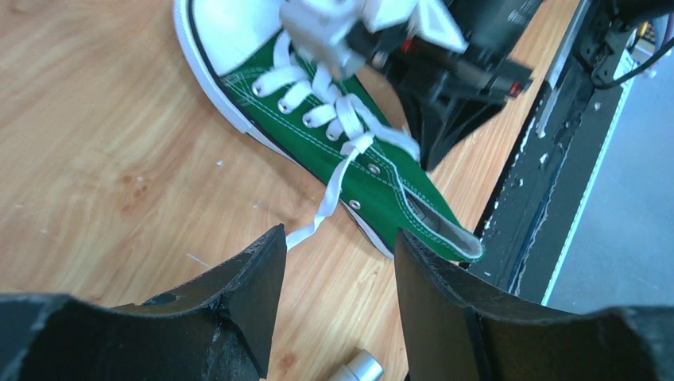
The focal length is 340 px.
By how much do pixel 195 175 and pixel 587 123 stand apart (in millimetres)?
435

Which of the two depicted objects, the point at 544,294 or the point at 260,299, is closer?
the point at 260,299

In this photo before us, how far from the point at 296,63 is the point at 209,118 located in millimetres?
75

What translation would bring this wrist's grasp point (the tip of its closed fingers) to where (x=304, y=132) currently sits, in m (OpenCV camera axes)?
(-0.023, -0.056, 0.066)

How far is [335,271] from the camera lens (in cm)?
28.2

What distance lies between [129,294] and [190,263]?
4.1 centimetres

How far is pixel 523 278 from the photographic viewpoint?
36.9 cm

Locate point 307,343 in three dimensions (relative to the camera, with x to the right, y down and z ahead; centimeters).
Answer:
(-2.9, 12.0, 27.5)

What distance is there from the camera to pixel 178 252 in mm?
234

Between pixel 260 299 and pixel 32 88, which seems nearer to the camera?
pixel 260 299

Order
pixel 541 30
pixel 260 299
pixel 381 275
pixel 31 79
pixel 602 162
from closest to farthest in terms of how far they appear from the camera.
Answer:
1. pixel 260 299
2. pixel 31 79
3. pixel 381 275
4. pixel 541 30
5. pixel 602 162

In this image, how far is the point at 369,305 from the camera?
0.297 metres

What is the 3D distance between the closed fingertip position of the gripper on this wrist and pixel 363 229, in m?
0.130

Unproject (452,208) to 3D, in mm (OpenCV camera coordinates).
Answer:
(105, 14, 330)

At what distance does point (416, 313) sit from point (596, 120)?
436 millimetres

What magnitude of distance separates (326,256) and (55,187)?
7.26 inches

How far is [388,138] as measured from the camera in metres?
0.236

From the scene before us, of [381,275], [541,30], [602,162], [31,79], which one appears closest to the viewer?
[31,79]

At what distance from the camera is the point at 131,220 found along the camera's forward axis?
0.222 m

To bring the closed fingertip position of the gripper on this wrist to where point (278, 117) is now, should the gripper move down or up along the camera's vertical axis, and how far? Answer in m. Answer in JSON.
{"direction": "up", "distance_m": 0.065}

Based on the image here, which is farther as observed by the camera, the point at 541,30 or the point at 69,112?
the point at 541,30

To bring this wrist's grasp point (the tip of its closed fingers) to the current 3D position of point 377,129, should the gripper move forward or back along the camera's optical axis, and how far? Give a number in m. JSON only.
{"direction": "forward", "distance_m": 0.080}

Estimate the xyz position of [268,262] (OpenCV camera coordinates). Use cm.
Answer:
(-2.4, 2.2, 11.1)

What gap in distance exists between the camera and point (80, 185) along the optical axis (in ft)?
0.688

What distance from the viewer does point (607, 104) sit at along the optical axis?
0.420 meters

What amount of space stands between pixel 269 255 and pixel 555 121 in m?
0.395

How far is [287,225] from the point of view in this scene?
265 mm
